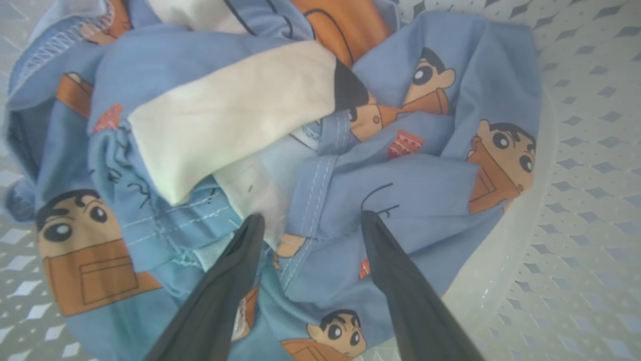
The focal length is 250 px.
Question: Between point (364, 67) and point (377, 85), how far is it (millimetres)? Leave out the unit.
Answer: 11

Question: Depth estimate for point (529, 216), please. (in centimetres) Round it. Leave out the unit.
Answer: 13

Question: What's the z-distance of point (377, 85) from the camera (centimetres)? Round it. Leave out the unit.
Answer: 12

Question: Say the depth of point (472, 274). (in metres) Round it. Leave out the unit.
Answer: 0.14

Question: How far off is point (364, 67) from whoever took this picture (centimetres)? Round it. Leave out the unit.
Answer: 12

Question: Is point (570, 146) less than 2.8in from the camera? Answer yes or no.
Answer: no

